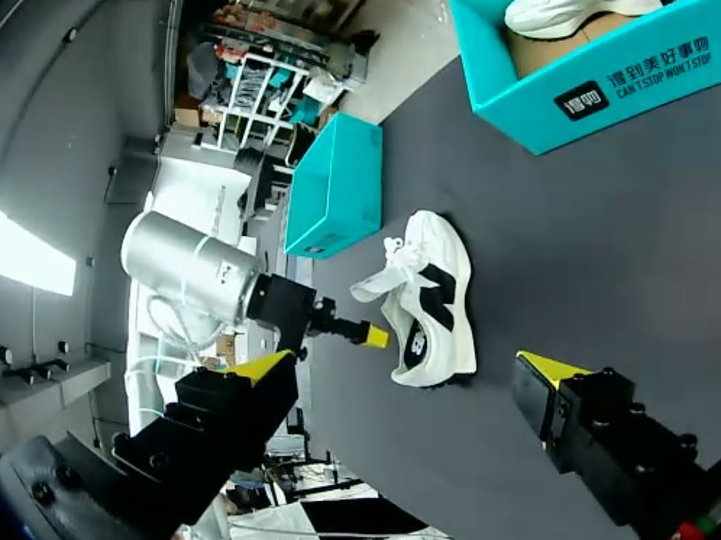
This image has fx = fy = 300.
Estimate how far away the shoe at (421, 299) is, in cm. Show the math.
Physical size ≈ 23.5 cm
Edges: (393, 239), (457, 374)
Size in the image = √((457 - 393)² + (374 - 239)²) = 149 px
Depth = focal length × physical size / size in the image = 300 × 23.5 / 149 = 47.3 cm
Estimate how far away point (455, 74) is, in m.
0.57
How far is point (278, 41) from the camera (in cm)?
249.2
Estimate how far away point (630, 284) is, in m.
0.27
